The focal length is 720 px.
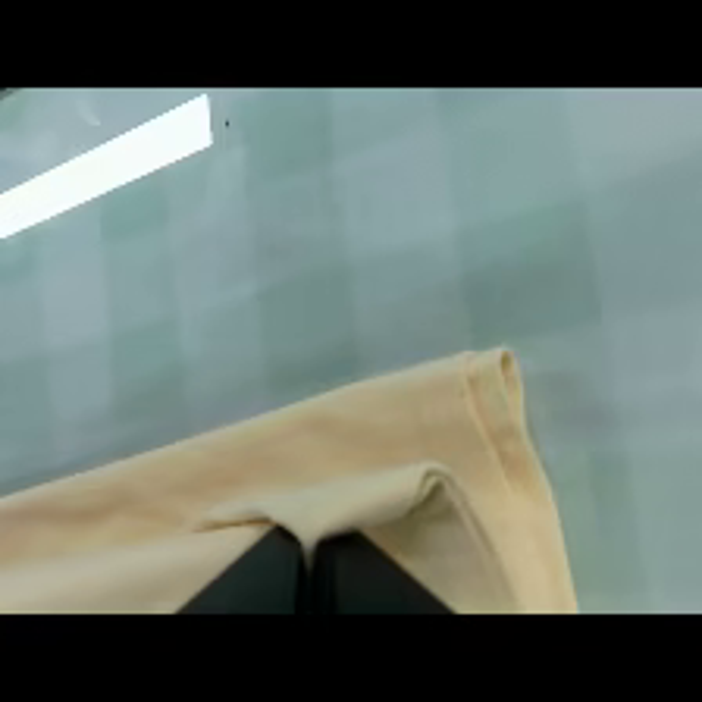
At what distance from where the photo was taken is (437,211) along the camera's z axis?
0.242 meters

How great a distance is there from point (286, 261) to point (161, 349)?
2.68 inches

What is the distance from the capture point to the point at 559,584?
20.6cm

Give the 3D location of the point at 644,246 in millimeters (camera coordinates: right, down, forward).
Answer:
(98, -42, 209)

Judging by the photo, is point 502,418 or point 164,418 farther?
point 164,418

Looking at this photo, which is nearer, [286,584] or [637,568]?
[286,584]

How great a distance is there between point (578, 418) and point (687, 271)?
0.051 metres

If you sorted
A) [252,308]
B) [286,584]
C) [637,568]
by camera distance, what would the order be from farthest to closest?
[252,308], [637,568], [286,584]

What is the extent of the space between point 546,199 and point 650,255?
0.118ft

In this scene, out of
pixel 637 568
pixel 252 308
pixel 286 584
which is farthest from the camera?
pixel 252 308

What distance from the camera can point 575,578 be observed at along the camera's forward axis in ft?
0.691

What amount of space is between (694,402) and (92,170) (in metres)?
0.267

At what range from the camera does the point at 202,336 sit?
29.0 cm

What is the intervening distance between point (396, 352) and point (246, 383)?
6.3 cm

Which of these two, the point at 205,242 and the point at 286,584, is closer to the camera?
the point at 286,584

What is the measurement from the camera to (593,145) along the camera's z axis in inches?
8.63

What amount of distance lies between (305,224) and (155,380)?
0.301 ft

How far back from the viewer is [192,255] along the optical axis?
297 millimetres

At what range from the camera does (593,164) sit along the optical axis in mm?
219

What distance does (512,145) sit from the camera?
0.757 ft

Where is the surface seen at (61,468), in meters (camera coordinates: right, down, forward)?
(-0.110, 0.036, 0.325)

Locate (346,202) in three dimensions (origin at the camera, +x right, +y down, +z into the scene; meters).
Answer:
(0.015, -0.069, 0.262)

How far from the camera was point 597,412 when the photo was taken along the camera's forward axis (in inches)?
8.29
